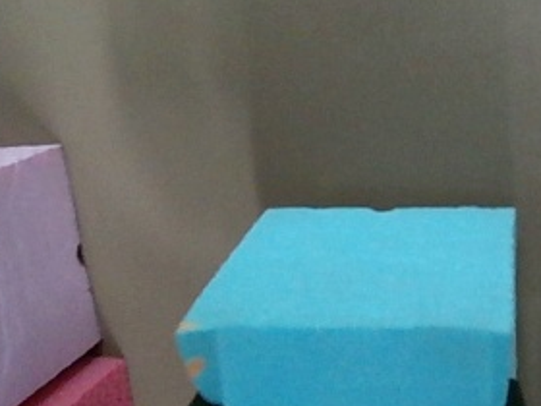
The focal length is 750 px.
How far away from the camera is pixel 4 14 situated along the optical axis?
8.71 inches

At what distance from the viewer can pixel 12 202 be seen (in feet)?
0.694

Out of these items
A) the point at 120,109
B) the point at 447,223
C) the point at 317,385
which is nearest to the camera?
the point at 317,385

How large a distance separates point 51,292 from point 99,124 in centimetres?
4.9

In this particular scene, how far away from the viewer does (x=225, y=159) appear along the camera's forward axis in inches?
8.12

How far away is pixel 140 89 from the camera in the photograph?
0.690 feet

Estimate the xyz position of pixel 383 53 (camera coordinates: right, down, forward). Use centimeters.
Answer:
(2.8, -3.6, 17.9)

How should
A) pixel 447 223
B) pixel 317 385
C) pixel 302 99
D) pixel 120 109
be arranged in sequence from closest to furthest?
pixel 317 385 → pixel 447 223 → pixel 302 99 → pixel 120 109

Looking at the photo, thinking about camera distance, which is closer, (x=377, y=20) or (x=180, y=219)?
(x=377, y=20)

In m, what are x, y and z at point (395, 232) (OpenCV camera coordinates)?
(0.027, 0.007, 0.163)

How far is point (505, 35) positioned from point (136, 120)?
103 mm

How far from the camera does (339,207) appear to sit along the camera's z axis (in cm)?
19.7

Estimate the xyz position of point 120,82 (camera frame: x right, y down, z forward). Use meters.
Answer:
(-0.040, -0.033, 0.212)

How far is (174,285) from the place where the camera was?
0.226 metres

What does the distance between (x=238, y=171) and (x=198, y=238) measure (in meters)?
0.025

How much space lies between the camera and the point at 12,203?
212mm

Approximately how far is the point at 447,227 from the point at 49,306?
0.118 meters

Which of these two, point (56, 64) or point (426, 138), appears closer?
point (426, 138)

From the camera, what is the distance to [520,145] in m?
0.172

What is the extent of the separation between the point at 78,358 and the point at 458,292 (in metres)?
0.144

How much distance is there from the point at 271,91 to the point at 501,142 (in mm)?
60

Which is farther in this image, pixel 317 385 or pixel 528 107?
pixel 528 107

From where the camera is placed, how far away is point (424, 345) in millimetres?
126
